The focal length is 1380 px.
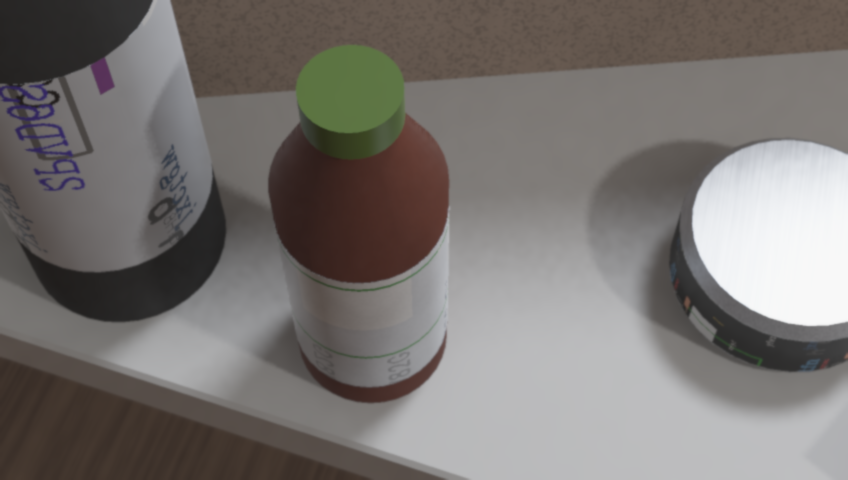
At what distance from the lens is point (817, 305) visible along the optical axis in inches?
18.91

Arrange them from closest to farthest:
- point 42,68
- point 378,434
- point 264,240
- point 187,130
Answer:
point 42,68, point 187,130, point 378,434, point 264,240

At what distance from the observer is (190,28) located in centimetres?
53.1

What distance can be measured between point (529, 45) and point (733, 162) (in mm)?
100

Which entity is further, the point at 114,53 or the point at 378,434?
the point at 378,434

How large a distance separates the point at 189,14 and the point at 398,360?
0.159 m

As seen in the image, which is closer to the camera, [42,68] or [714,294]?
[42,68]

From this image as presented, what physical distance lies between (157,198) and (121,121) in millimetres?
48

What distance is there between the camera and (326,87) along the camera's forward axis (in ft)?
1.250

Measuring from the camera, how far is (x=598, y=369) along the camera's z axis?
507mm

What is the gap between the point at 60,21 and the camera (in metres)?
0.372

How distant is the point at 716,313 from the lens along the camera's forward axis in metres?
0.491

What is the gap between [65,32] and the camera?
0.376 meters

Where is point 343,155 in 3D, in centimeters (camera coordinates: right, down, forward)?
(-2.2, -2.3, 38.3)

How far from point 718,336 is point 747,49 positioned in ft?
0.454

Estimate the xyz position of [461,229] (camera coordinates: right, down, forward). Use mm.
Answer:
(15, -4, 538)

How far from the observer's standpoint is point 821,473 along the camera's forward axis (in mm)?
487
